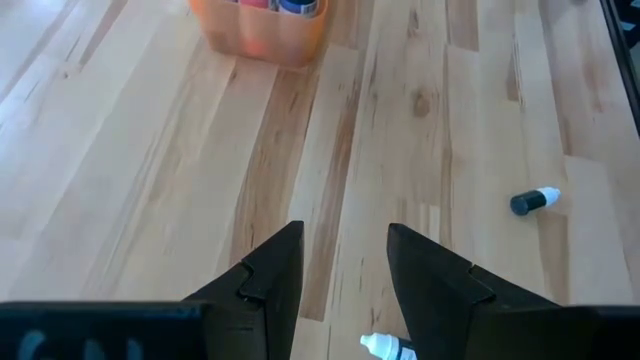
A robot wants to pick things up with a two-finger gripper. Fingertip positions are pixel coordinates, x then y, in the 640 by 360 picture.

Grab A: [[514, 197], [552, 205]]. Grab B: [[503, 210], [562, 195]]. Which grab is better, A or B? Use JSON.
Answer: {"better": "B", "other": "finger_hits_object"}

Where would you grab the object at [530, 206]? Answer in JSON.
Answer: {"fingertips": [[523, 183], [543, 220]]}

